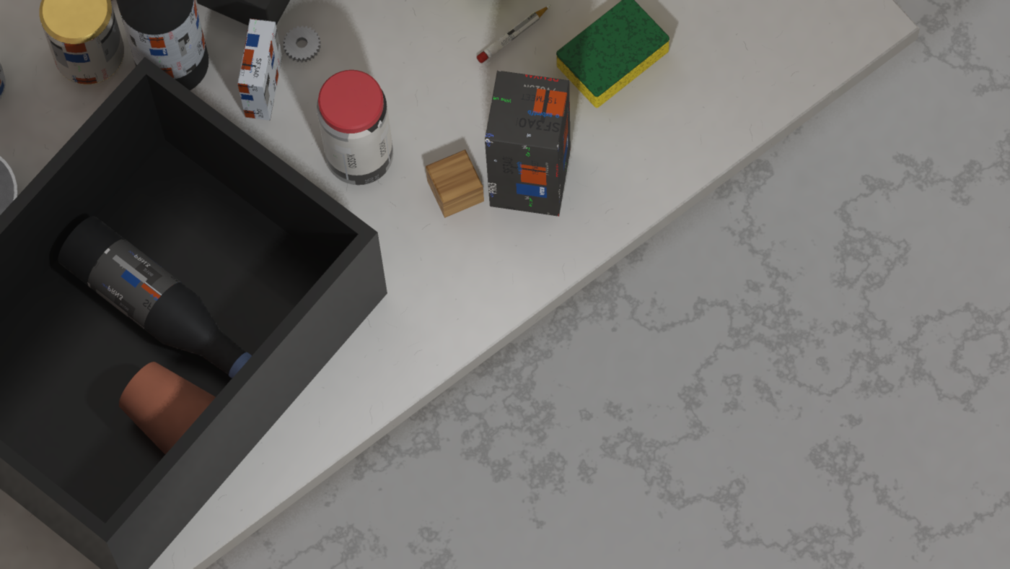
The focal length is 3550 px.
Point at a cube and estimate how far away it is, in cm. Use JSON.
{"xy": [454, 183], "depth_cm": 359.5}
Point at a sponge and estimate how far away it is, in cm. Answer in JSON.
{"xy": [612, 51], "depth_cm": 365.3}
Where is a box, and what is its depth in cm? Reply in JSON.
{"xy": [260, 69], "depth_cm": 359.8}
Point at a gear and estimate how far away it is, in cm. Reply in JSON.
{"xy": [306, 50], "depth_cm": 369.2}
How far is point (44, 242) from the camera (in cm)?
356.3
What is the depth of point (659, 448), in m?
4.253
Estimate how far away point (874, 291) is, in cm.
431.6
